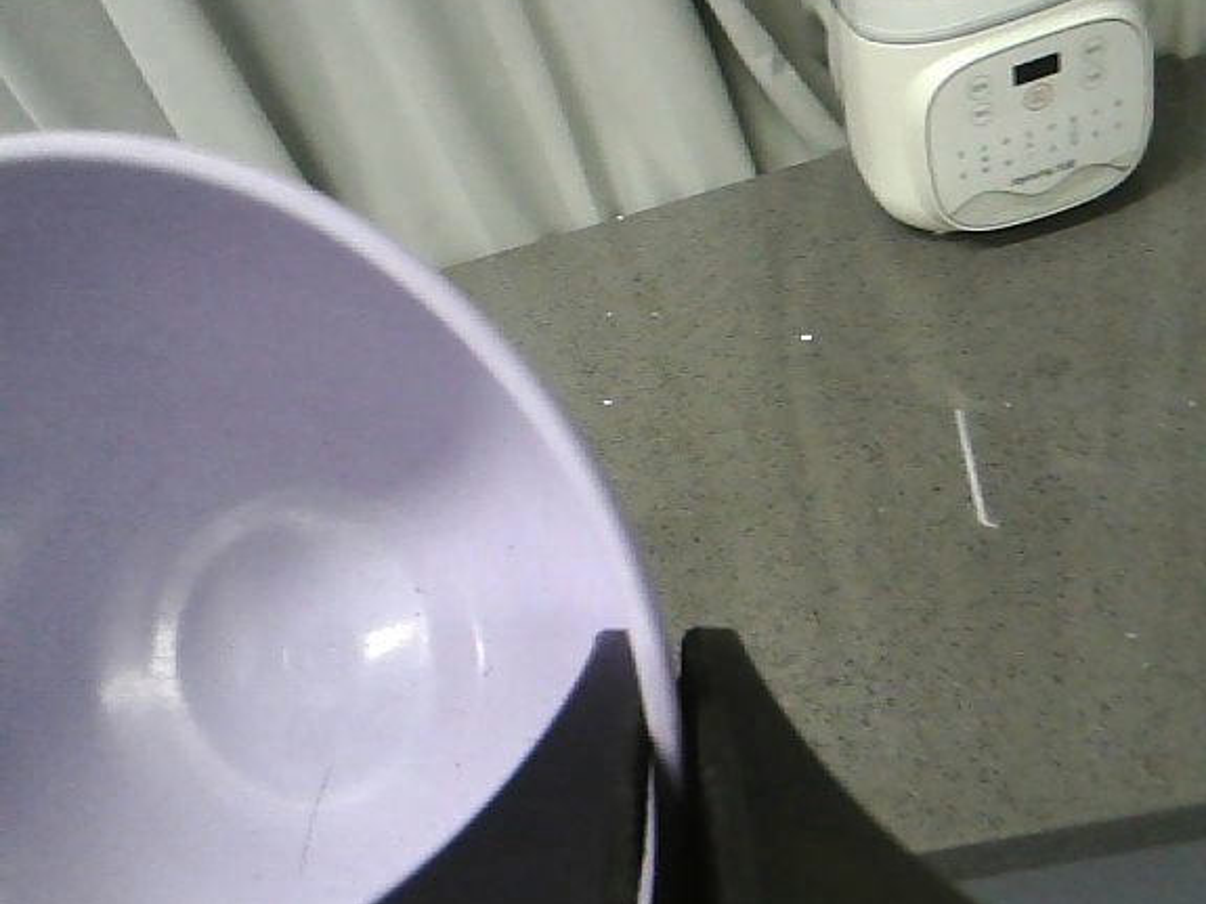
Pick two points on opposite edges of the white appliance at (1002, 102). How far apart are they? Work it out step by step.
Physical size ≈ 20.8 cm
Edges: (844, 102), (1150, 102)
Size in the image = 1150 - 844 = 306 px
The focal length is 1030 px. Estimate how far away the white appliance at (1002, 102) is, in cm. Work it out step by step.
Distance = focal length * physical size / size in the image = 1030 * 20.8 / 306 = 70.0 cm
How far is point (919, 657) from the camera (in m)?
0.538
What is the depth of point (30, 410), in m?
0.148
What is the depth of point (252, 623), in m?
0.168
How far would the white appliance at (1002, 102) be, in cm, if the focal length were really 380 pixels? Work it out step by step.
Distance = focal length * physical size / size in the image = 380 * 20.8 / 306 = 25.8 cm
